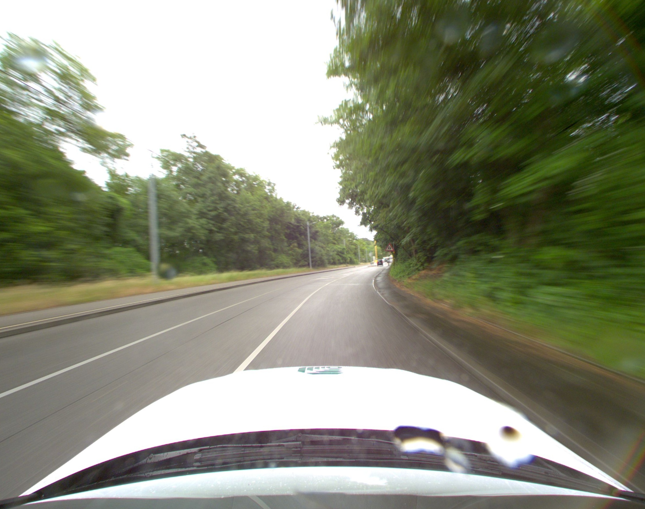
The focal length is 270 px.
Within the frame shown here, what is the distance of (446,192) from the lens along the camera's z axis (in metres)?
10.7

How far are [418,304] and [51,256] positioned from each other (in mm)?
15540

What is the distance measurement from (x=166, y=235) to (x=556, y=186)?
26017mm

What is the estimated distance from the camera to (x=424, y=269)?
1680cm

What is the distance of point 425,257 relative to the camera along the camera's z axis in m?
18.8

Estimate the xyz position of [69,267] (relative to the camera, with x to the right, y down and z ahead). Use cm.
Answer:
(-1305, 66, 1362)

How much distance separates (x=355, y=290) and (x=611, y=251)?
443 inches

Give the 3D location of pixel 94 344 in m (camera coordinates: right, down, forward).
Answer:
(-4.53, 1.76, 5.21)

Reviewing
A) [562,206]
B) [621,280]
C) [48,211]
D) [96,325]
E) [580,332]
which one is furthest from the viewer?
[48,211]

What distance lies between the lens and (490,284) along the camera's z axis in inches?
255

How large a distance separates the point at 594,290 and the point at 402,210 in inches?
271

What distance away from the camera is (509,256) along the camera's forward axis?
6696mm

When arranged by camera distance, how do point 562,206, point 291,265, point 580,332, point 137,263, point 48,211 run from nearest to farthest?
point 580,332, point 562,206, point 48,211, point 137,263, point 291,265

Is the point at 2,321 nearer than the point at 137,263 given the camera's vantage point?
Yes

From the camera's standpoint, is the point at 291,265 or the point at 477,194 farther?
the point at 291,265

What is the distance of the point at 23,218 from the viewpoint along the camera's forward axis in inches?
448

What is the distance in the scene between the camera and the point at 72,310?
8750 millimetres

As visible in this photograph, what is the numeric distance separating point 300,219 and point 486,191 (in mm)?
46479

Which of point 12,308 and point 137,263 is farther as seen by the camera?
point 137,263

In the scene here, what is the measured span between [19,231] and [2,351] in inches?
390

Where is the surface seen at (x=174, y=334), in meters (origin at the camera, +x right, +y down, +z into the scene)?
(-3.34, 1.78, 5.98)

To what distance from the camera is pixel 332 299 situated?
11.5 metres

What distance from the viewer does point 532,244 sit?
669 centimetres
